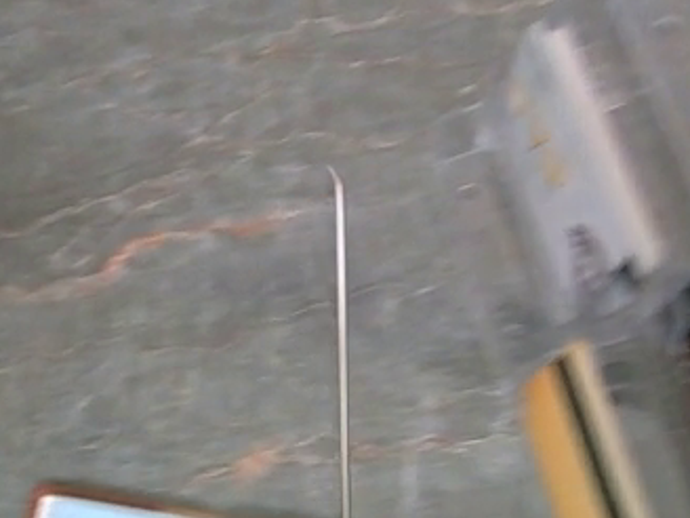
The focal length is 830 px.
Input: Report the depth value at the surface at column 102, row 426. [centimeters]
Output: 33.9 cm.
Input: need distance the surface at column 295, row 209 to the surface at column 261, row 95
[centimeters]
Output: 6.1 cm.
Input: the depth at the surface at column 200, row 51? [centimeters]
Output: 39.6 cm.
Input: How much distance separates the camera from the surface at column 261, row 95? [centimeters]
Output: 37.7 cm.
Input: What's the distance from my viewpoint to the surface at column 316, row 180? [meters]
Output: 0.353 m.
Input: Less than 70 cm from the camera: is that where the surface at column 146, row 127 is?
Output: Yes.
